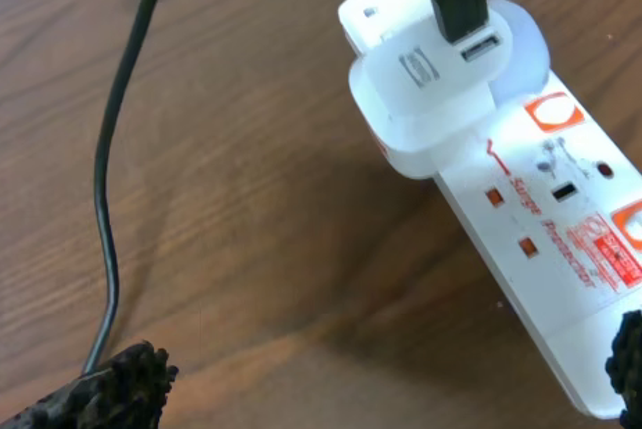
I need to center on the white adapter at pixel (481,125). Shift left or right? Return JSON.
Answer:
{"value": "right"}
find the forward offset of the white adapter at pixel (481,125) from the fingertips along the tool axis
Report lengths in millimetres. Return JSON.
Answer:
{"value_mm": 85}
